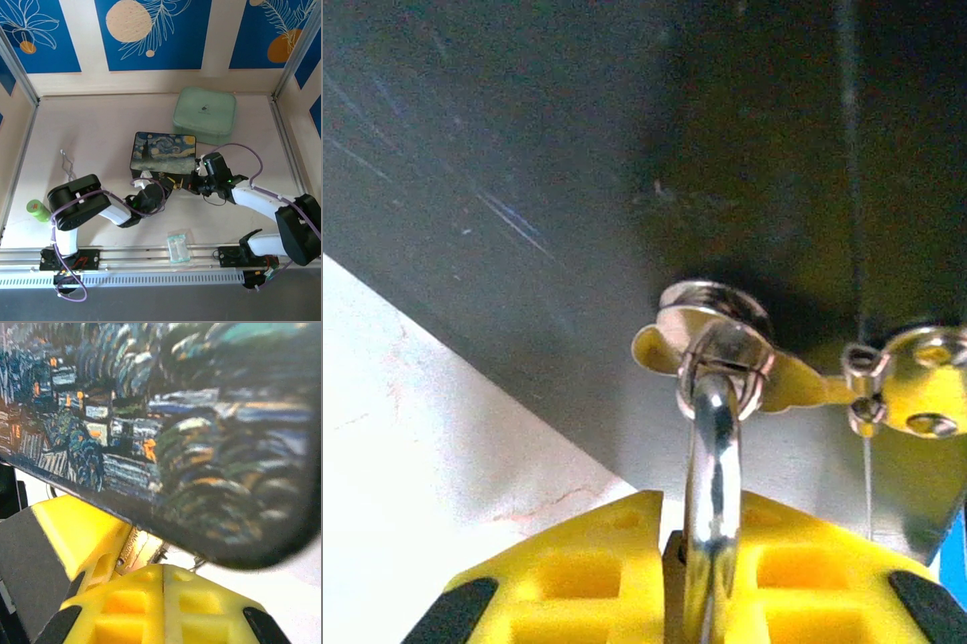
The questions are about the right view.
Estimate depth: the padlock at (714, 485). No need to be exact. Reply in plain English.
From the viewpoint of this photo, the padlock at (714, 485) is 59 mm away.
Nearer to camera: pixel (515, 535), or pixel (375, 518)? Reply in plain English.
Weighing pixel (515, 535) against pixel (375, 518) for camera distance, the nearer is pixel (375, 518).
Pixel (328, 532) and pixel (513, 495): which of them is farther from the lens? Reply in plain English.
Of pixel (328, 532) and pixel (513, 495), the more remote from the camera is pixel (513, 495).
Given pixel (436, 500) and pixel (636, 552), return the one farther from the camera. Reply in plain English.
Comparing how far pixel (436, 500) and pixel (636, 552) are from the camera, the farther is pixel (436, 500).
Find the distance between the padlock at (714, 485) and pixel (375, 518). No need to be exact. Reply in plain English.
Taking depth into account, the padlock at (714, 485) and pixel (375, 518) are 58 mm apart.
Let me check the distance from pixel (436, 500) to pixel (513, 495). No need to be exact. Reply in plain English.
The actual distance between pixel (436, 500) and pixel (513, 495) is close to 21 mm.
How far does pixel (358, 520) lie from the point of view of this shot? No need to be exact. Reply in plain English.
The distance between the lens and pixel (358, 520) is 83 mm.
